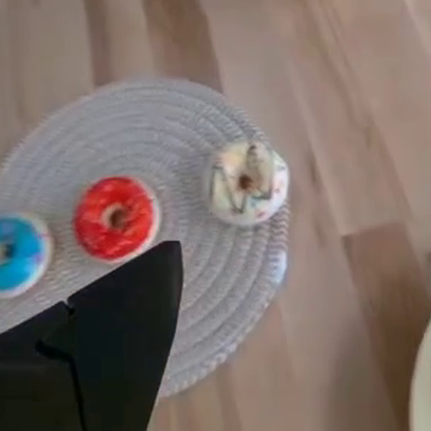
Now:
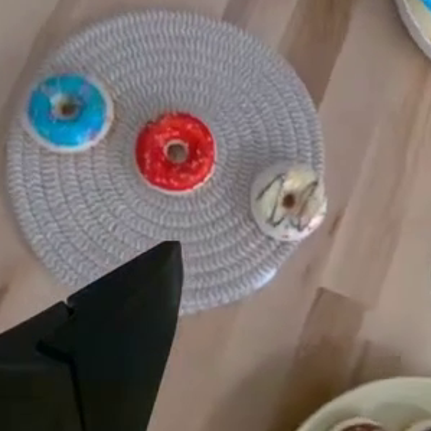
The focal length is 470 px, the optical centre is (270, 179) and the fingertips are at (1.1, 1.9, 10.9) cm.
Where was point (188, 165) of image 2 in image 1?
[129, 218]
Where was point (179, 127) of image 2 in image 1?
[102, 195]
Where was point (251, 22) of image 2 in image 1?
[120, 72]
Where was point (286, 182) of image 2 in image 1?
[226, 167]
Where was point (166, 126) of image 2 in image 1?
[90, 202]
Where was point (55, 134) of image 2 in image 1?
[6, 280]
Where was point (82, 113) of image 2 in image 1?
[16, 246]
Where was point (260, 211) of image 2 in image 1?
[220, 209]
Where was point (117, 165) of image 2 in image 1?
[81, 268]
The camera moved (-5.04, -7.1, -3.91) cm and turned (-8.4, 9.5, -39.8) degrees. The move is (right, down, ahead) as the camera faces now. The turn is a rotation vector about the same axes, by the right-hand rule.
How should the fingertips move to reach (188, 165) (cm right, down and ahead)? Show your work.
Same point in image 1: (129, 218)
Lens distortion: small
Corrected for the turn = (129, 218) rotated by (8.4, -9.5, 39.8) degrees = (75, 20)
Parallax in y = 20 - 165 = -145 px
Pixels from centre = 20 - 179 = -159 px
Depth = (focal length * move down - pixels from centre * move ahead) / parallax = (470 * (-7.1) - (-159) * (-3.91)) / (-145) = (-3337 - 621.69) / (-145) = -3958.69 / (-145) = 27.3 cm
Right of the camera = (x - centre x) * depth / focal length = (188 - 270) * 27.3 / 470 = -4.8 cm
Down from the camera = (y - centre y) * depth / focal length = (165 - 179) * 27.3 / 470 = -0.8 cm
From the fingertips = (right, down, depth) - fingertips = (-4.8, -0.8, 27.3) - (1.1, 1.9, 10.9) = (-5.9, -2.7, 16.4) cm
Between the fingers? no
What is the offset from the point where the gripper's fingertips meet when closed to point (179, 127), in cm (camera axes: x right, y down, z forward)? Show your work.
Same point in image 1: (102, 195)
Lens distortion: small
Corrected for the turn = (102, 195) rotated by (8.4, -9.5, 39.8) degrees = (65, -21)
Parallax in y = -21 - 127 = -148 px
Pixels from centre = -21 - 179 = -200 px
Depth = (focal length * move down - pixels from centre * move ahead) / parallax = (470 * (-7.1) - (-200) * (-3.91)) / (-148) = (-3337 - 782) / (-148) = -4119 / (-148) = 27.8 cm
Right of the camera = (x - centre x) * depth / focal length = (179 - 270) * 27.8 / 470 = -5.4 cm
Down from the camera = (y - centre y) * depth / focal length = (127 - 179) * 27.8 / 470 = -3.1 cm
From the fingertips = (right, down, depth) - fingertips = (-5.4, -3.1, 27.8) - (1.1, 1.9, 10.9) = (-6.5, -5.0, 16.9) cm
Between the fingers? no
